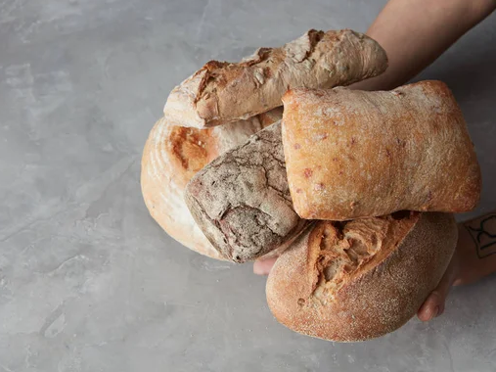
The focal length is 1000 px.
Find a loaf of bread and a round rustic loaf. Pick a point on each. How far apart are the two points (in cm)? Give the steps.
Loaf of bread: at (272, 76), depth ~ 85.7 cm
Round rustic loaf: at (360, 274), depth ~ 83.2 cm
Gap across the image ~ 18.2 cm
Depth gap = 85.7 - 83.2 = 2.5 cm
Total distance = sqrt(gap across the image**2 + depth gap**2) = sqrt(18.2**2 + 2.5**2) = 18.4 cm
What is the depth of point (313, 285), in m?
0.841
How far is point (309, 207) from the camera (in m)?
0.783
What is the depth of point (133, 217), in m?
1.107
